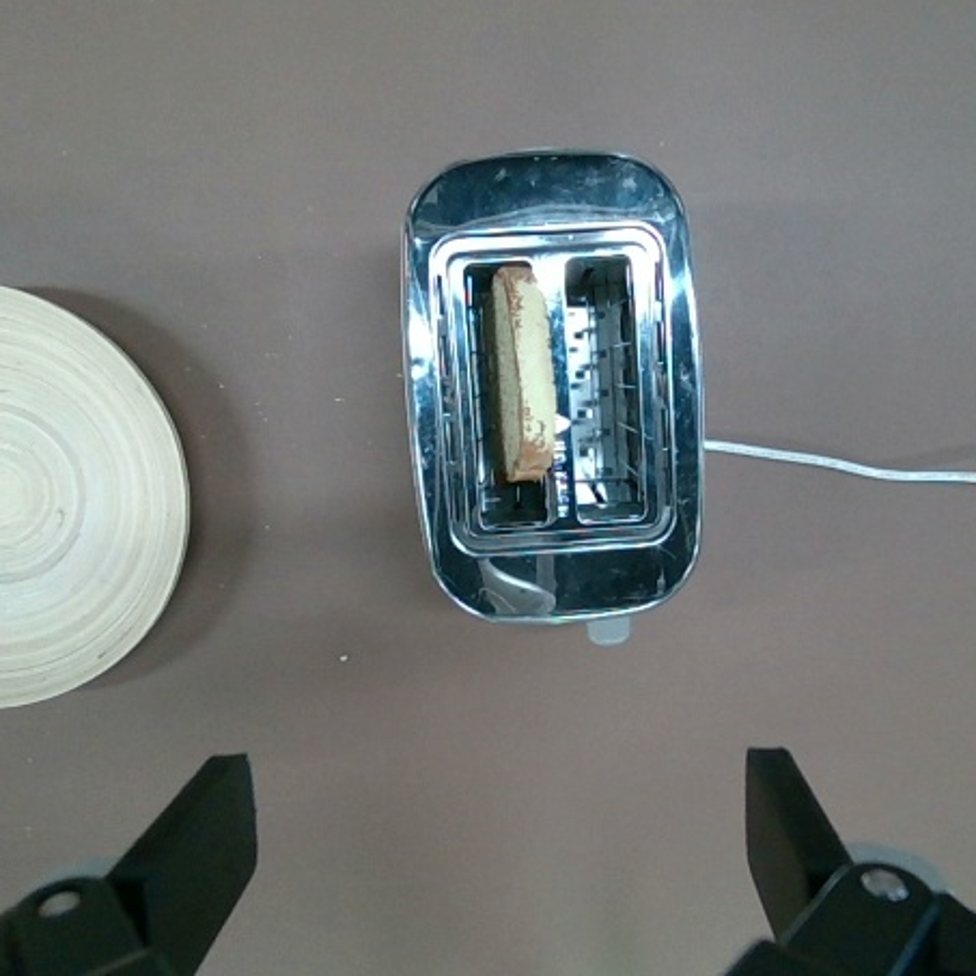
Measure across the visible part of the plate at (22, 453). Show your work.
Actual size: about 29.1 cm
Opposite edges: (25, 294), (25, 703)
Size in the image = 703 - 294 = 409 px
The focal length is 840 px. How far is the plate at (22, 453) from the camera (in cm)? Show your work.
Distance from the camera = focal length * actual size / size in the image = 840 * 29.1 / 409 = 59.8 cm
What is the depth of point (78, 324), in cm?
56.2
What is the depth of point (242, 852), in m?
0.15
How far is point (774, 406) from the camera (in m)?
0.62
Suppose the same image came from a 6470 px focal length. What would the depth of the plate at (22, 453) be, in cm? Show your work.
Distance from the camera = focal length * actual size / size in the image = 6470 * 29.1 / 409 = 460.3 cm
